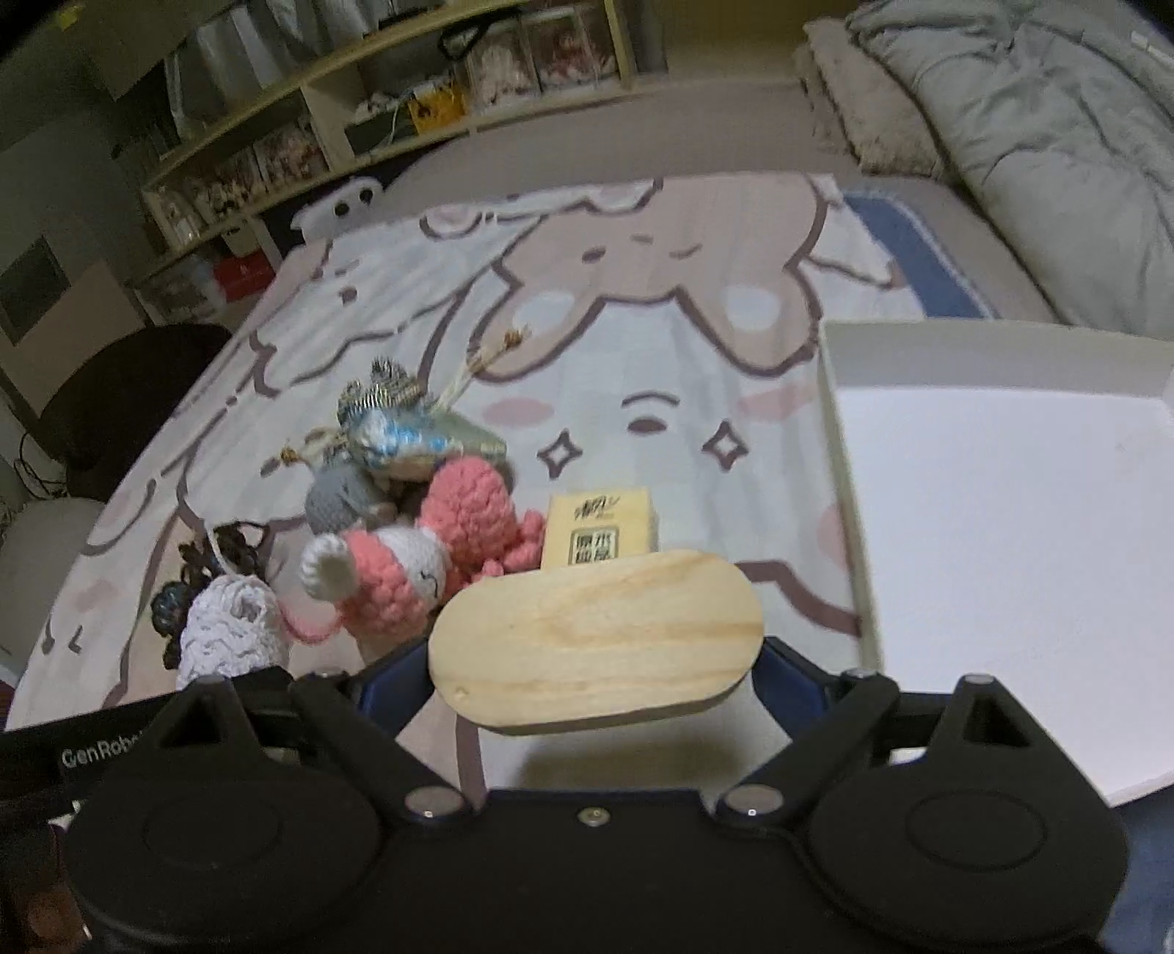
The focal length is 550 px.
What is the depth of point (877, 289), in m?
0.351
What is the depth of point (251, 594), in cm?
17.7
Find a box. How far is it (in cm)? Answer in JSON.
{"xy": [1004, 459], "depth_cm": 25.1}
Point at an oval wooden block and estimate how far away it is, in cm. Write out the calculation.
Position in the image: (658, 634)
Edges: (430, 669), (762, 619)
Apparent size = sqrt((762 - 430)^2 + (669 - 619)^2) = 336 px
Actual size ≈ 7.7 cm
Depth = focal length * actual size / apparent size = 550 * 7.7 / 336 = 12.6 cm
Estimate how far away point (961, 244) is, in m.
0.427
